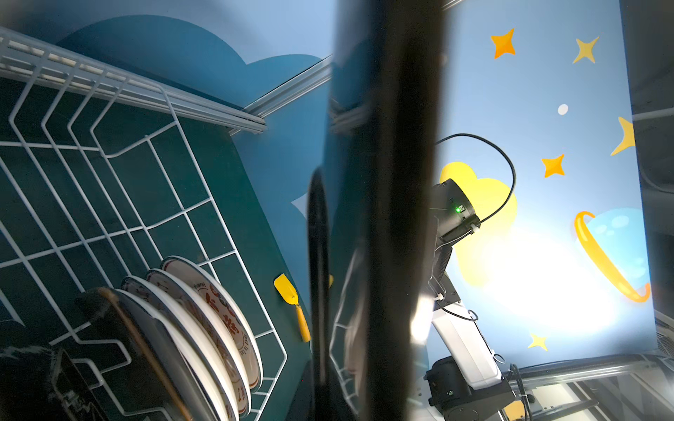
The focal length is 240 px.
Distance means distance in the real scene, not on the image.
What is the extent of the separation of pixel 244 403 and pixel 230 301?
9.1 cm

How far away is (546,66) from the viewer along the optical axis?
55.0cm

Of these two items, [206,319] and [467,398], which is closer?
[206,319]

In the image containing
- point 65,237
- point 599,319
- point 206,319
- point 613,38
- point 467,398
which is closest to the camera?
point 206,319

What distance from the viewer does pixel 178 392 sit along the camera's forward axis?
145 mm

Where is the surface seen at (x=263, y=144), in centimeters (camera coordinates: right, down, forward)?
(-20.6, -24.9, 70.1)

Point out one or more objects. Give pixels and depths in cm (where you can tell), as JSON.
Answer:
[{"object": "held plate", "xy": [394, 182]}, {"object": "yellow spatula", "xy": [292, 299], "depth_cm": 68.2}, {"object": "round plates", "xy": [218, 309], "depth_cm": 24.5}, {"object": "rack", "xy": [108, 164]}]

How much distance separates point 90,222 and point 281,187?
1.577ft

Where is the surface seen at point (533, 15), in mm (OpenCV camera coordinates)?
(452, -460, 532)

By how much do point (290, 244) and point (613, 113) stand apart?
2.869ft

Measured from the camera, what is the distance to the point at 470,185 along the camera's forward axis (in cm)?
64.0

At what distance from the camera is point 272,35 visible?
0.421 m

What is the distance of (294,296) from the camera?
2.279ft

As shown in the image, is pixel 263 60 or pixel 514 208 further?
pixel 514 208

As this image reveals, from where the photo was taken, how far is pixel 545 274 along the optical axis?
0.660 meters

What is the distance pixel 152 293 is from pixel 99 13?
0.301m

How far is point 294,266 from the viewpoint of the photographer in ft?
2.620

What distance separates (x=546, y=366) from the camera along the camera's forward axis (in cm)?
71.8
